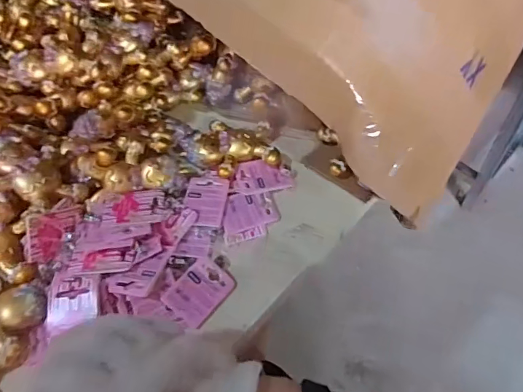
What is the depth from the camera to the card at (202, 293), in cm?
44.7
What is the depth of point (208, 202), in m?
0.50
